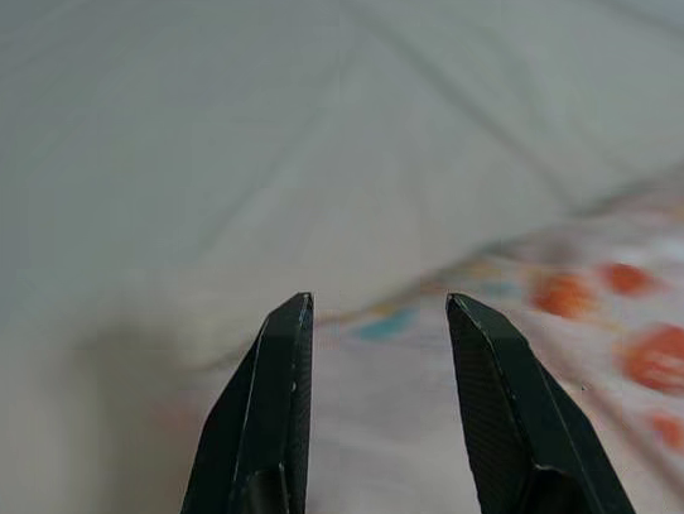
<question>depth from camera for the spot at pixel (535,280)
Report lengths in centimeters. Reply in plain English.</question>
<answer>From where the picture was taken, the spot at pixel (535,280) is about 27.2 centimeters away.</answer>
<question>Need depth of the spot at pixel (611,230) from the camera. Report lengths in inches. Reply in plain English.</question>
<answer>The distance between the lens and the spot at pixel (611,230) is 12.0 inches.</answer>
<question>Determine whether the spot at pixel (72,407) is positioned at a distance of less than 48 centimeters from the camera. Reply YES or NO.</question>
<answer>YES</answer>
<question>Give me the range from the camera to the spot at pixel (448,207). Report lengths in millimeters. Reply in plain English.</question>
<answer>The spot at pixel (448,207) sits 438 millimeters from the camera.</answer>
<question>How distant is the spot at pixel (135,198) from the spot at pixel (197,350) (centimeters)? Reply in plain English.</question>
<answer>Measured point to point, the spot at pixel (197,350) and the spot at pixel (135,198) are 14.5 centimeters apart.</answer>
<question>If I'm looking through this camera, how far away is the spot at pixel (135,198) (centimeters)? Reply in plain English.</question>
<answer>The spot at pixel (135,198) is at a depth of 41.4 centimeters.</answer>
